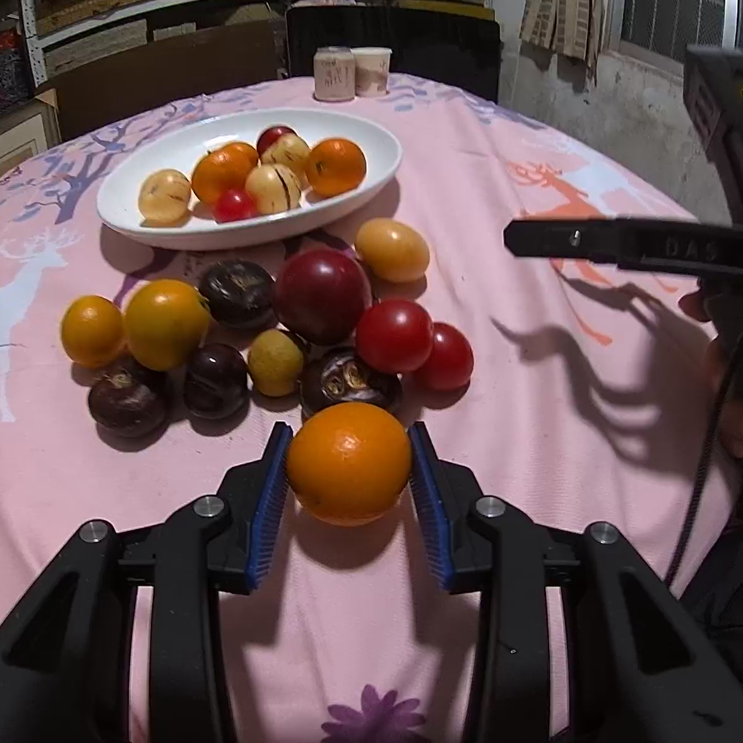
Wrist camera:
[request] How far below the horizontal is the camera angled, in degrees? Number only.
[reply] 52
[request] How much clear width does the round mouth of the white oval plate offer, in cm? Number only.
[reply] 25
